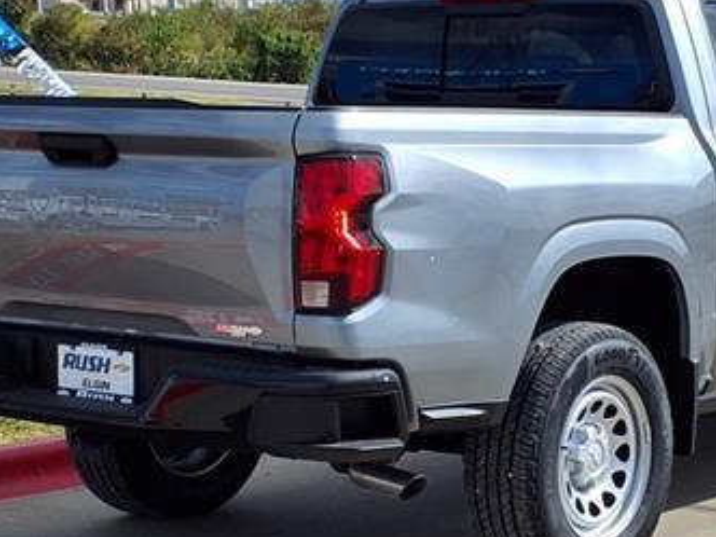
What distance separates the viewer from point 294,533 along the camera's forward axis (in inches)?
242

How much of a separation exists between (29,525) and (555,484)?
7.72 feet

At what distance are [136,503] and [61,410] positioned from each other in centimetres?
141

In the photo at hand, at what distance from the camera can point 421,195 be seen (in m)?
4.50

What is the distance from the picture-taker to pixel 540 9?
6.04m

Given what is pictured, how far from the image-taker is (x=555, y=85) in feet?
19.5

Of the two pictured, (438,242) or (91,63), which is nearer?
(438,242)

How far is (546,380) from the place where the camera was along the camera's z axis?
488cm

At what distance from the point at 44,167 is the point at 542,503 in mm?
1831

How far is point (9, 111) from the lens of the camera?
5.06 m

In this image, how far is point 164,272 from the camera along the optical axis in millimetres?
4657

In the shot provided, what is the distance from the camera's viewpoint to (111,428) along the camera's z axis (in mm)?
4799

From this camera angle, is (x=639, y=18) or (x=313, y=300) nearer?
(x=313, y=300)

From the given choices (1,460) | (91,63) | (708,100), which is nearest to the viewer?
(708,100)

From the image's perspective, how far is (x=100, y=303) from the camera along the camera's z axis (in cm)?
484

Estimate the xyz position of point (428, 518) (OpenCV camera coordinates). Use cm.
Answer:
(28, 99, 633)

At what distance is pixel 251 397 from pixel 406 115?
91 cm

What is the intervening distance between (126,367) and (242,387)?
49cm

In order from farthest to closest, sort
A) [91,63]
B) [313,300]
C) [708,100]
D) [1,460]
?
[91,63]
[1,460]
[708,100]
[313,300]

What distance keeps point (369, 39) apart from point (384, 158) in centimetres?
233

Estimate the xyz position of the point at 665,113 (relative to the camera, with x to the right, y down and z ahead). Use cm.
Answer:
(109, -55, 559)

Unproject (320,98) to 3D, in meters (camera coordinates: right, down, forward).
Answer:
(-0.16, -0.71, 6.69)

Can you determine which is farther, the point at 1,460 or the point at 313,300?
the point at 1,460
